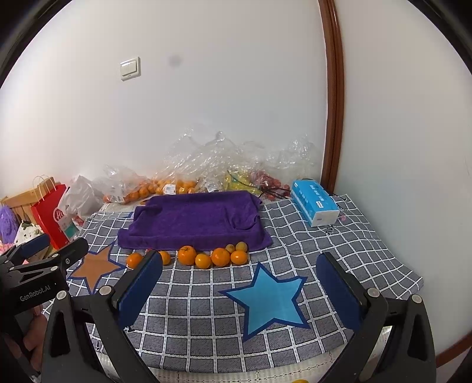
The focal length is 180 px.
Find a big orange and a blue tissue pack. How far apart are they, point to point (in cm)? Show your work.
Big orange: at (220, 255), depth ≈ 36.7 cm
Blue tissue pack: at (313, 202), depth ≈ 45.8 cm
Offset across the image ≈ 26.2 cm
Depth offset = 45.8 − 36.7 = 9.1 cm
Straight-line distance = √(offset across the image² + depth offset²) = √(26.2² + 9.1²) = 27.7 cm
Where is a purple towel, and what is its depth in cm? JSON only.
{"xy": [205, 221], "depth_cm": 50.5}
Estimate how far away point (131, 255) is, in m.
0.352
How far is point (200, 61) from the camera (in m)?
0.501
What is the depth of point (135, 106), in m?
0.548
